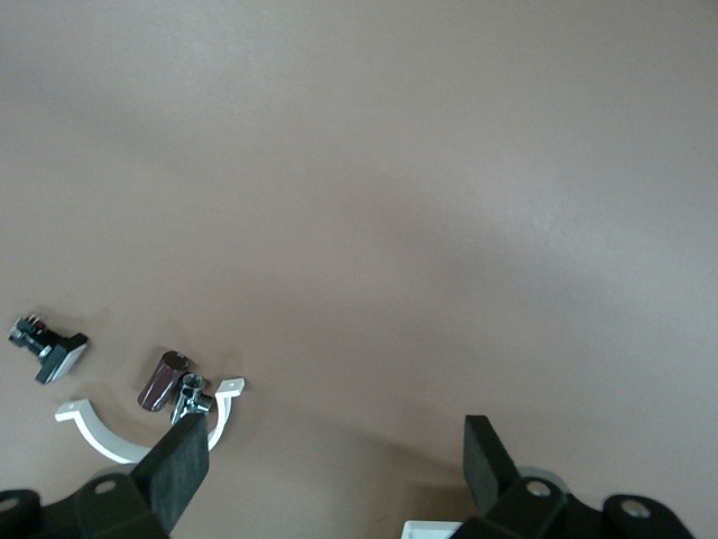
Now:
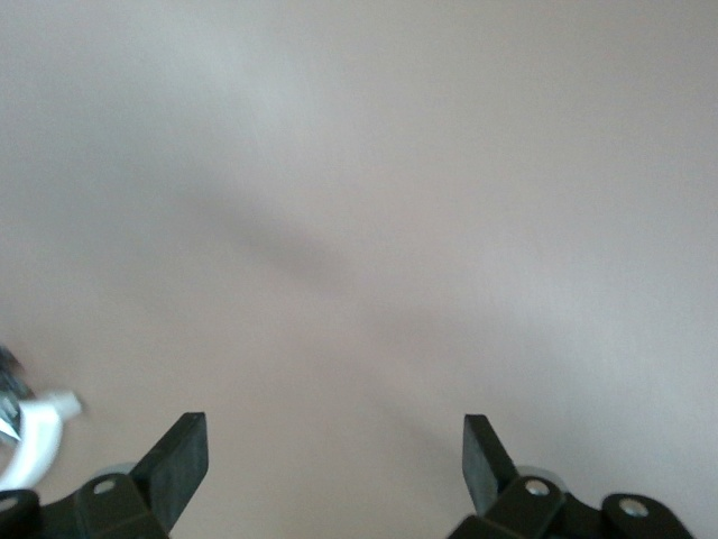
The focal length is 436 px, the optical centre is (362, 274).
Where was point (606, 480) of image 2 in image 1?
[605, 371]
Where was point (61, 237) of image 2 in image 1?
[214, 273]
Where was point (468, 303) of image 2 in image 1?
[515, 276]
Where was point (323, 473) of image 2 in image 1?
[423, 399]
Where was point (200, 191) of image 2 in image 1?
[318, 225]
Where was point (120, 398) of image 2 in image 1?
[276, 376]
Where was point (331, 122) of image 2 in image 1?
[412, 163]
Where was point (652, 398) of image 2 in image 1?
[634, 317]
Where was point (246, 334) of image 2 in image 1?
[363, 319]
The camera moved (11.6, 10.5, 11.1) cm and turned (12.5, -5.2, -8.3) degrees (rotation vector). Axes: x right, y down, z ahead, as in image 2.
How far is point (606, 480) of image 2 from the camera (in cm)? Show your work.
Match in image 1: (605, 371)
Lens distortion: small
Corrected for the turn = (605, 371) rotated by (-12.5, 5.2, 8.3) degrees = (658, 531)
Parallax in x = 658 − 606 = 52 px
Pixels from centre = 658 − 362 = 296 px
Depth = (focal length × move right − pixels from centre × move ahead) ÷ parallax = (436 × 11.6 − 296 × 11.1) ÷ 52 = (5057.6 − 3285.6) ÷ 52 = 1772 ÷ 52 = 34.1 cm
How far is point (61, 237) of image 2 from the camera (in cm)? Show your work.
Match in image 1: (214, 273)
Lens distortion: small
Corrected for the turn = (214, 273) rotated by (-12.5, 5.2, 8.3) degrees = (249, 349)
Parallax in x = 249 − 61 = 188 px
Pixels from centre = 249 − 362 = -113 px
Depth = (focal length × move right − pixels from centre × move ahead) ÷ parallax = (436 × 11.6 − (-113) × 11.1) ÷ 188 = (5057.6 − (-1254.3)) ÷ 188 = 6311.9 ÷ 188 = 33.6 cm
